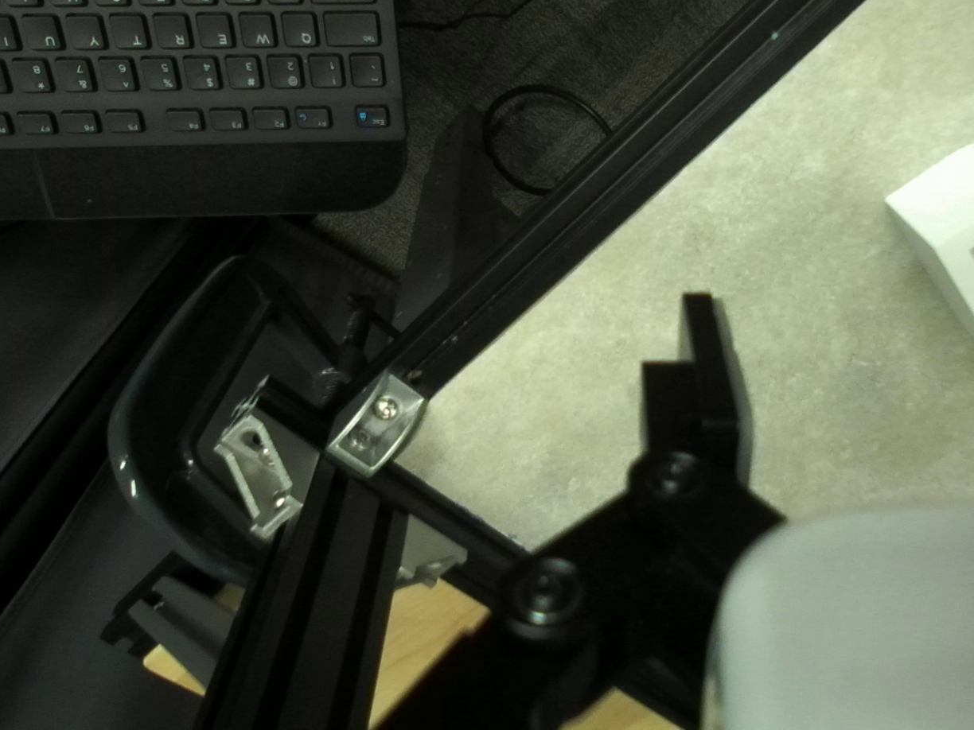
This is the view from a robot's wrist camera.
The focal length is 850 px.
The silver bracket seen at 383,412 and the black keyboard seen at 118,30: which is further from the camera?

the black keyboard

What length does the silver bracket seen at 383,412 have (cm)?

3.7 centimetres

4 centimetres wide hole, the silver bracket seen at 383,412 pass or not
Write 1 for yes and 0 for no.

1

